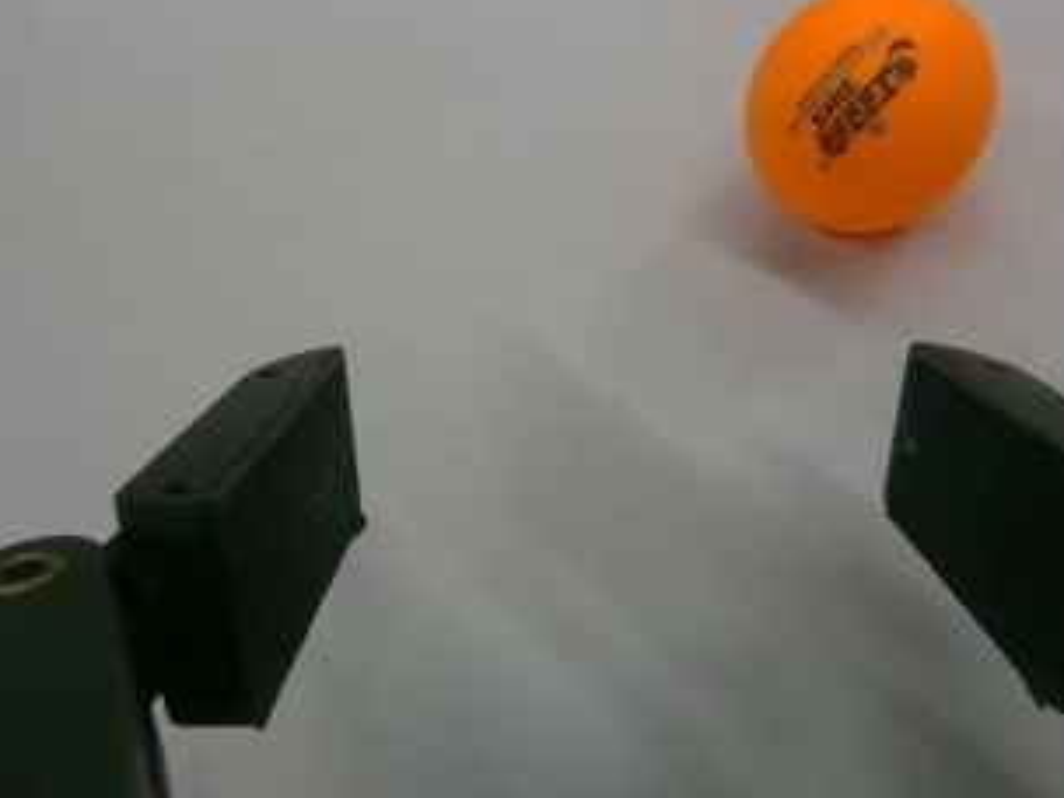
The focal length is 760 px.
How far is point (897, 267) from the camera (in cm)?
13.7
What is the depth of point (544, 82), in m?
0.176
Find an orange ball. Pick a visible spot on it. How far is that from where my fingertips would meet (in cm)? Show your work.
Where the fingertips would meet: pixel (629, 453), depth ≈ 11.2 cm
Orange ball: pixel (873, 99), depth ≈ 11.1 cm
Forward = object depth − fingertip depth = 11.1 − 11.2 = -0.1 cm
Right of the fingertips ≈ 3.6 cm
Down from the fingertips ≈ -5.2 cm
Distance = √(forward² + right² + down²) = √((-0.1)² + 3.6² + (-5.2)²) = 6.3 cm
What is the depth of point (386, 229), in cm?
16.6
